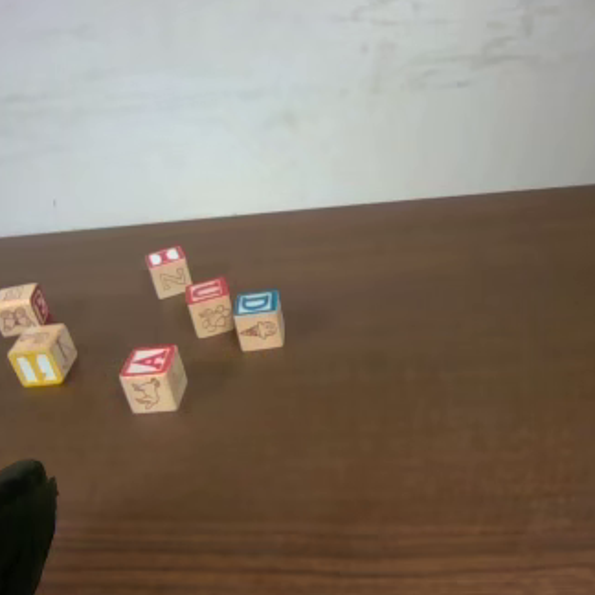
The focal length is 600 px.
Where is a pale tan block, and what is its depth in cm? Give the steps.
Location: (153, 379)
Edge pixels: (150, 347), (156, 413)
Apparent size = √((156 − 150)² + (413 − 347)²) = 66 px
Actual size ≈ 4.2 cm
Distance from the camera = focal length × actual size ÷ apparent size = 600 × 4.2 ÷ 66 = 38.2 cm
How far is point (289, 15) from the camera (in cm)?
54.0
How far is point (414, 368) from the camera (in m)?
0.390
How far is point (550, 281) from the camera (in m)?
0.462
